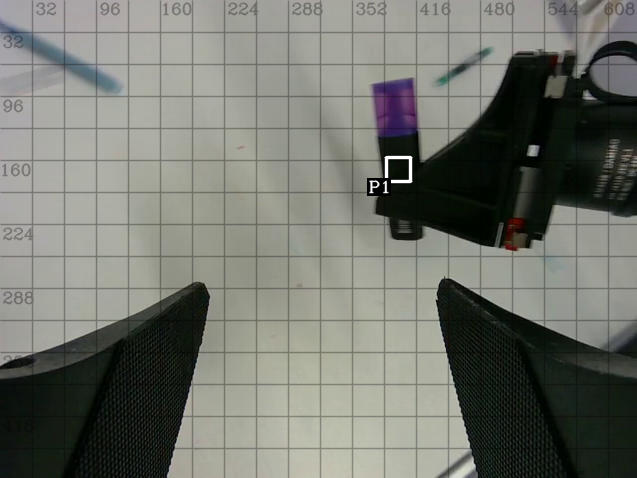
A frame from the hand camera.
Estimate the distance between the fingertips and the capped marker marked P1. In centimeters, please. 13.0 centimetres from the fingertips.
